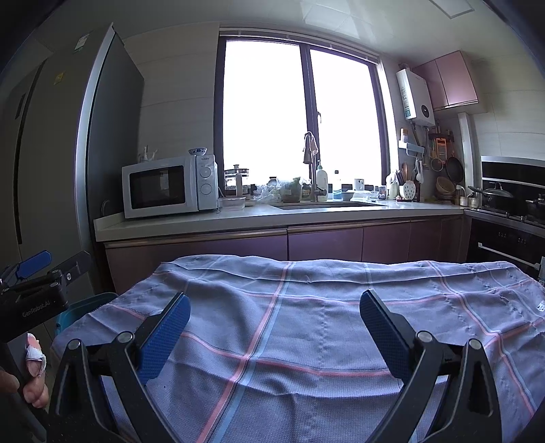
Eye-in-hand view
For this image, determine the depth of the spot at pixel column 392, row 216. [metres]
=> 0.877 meters
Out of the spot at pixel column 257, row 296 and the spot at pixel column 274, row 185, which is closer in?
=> The spot at pixel column 257, row 296
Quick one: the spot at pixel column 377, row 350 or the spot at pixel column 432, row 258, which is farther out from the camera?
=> The spot at pixel column 432, row 258
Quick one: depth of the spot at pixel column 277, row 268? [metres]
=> 0.435 meters
